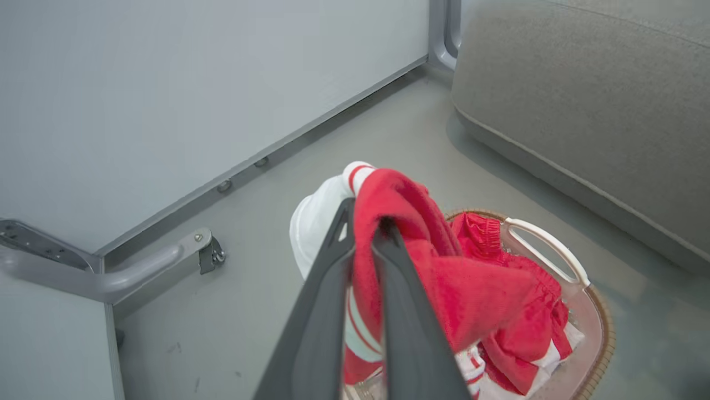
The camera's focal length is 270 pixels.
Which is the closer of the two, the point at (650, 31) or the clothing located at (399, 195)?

the clothing located at (399, 195)

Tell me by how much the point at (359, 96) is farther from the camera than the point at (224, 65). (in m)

0.24 m

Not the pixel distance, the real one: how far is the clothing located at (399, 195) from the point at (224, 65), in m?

0.51 m

